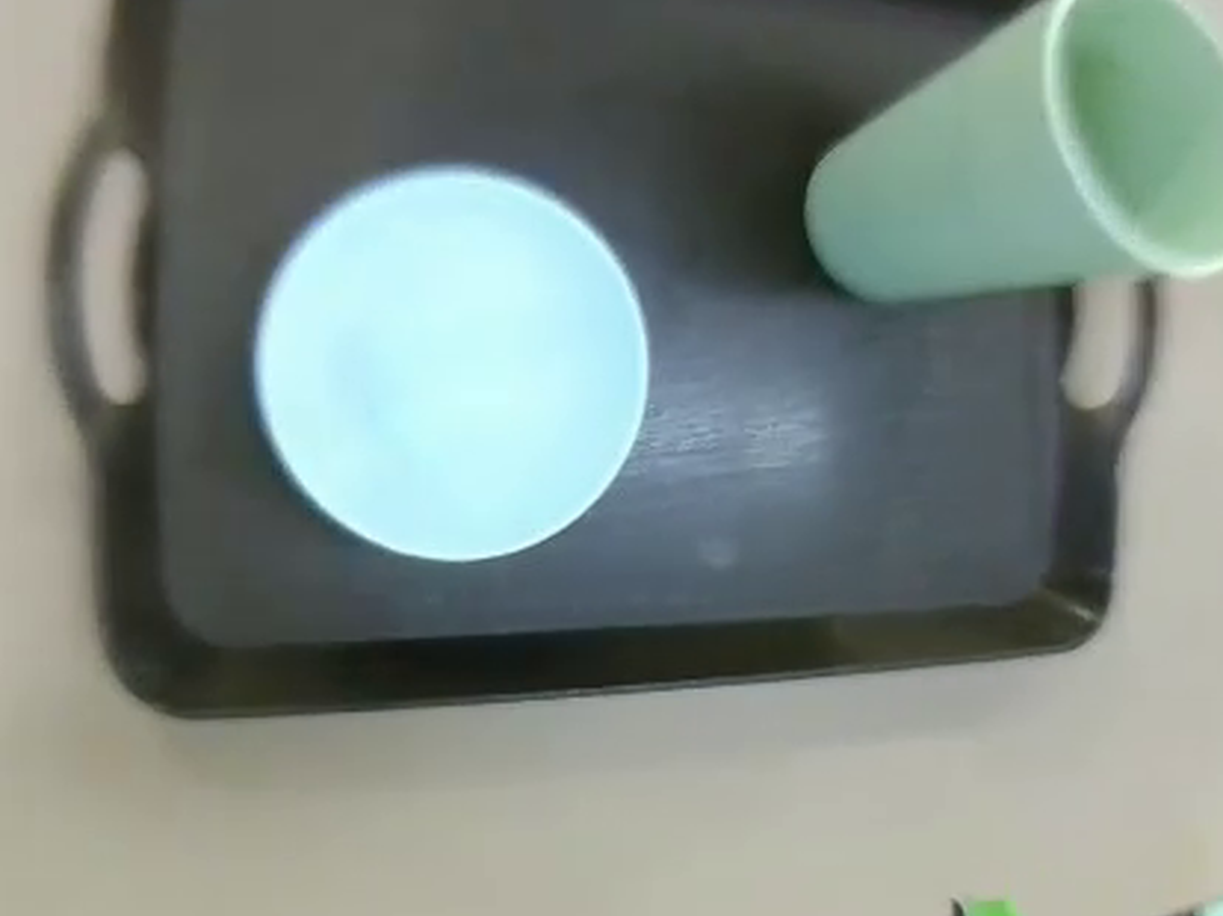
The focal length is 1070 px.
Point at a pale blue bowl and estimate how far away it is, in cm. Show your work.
Position in the image: (447, 341)
Edges: (255, 364), (645, 364)
Apparent size = 645 − 255 = 390 px
Real size ≈ 12.4 cm
Depth = focal length × real size ÷ apparent size = 1070 × 12.4 ÷ 390 = 34.0 cm
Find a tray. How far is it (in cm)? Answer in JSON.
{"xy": [861, 486], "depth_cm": 43.8}
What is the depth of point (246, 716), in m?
0.343
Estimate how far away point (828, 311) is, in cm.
42.3
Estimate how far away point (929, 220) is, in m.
0.321
